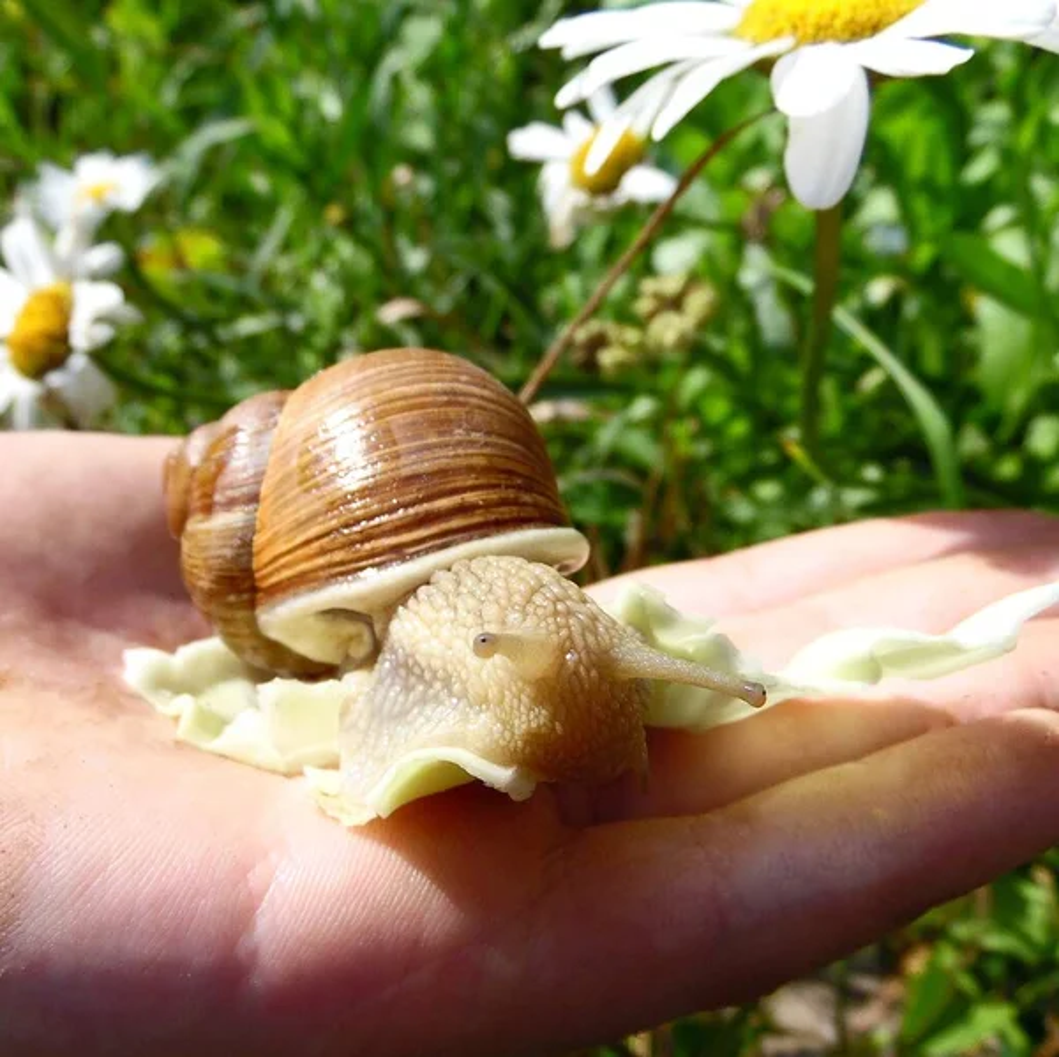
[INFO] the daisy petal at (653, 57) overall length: 1.7 cm.
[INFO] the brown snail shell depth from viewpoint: 18.8 cm.
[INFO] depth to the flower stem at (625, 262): 20.7 cm.
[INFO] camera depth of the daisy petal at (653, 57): 19.7 cm.
